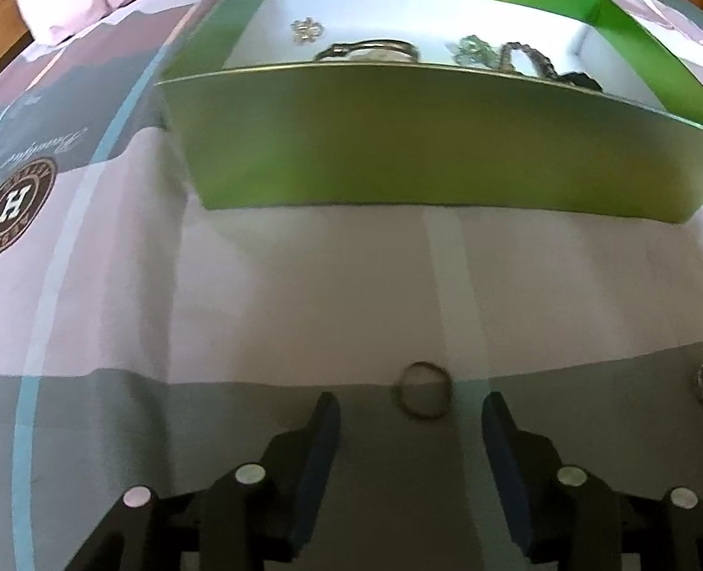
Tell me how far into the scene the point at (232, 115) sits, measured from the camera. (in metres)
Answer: 0.128m
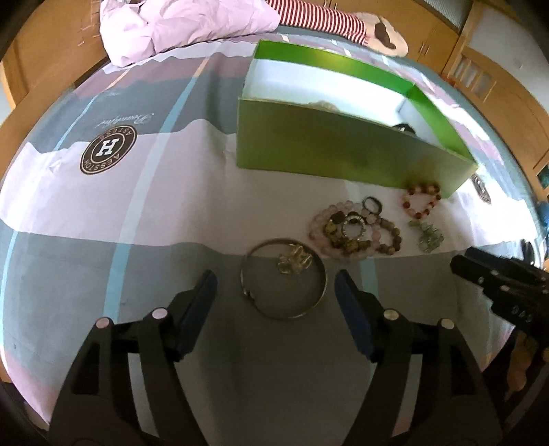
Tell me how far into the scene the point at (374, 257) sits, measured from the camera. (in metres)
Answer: 0.162m
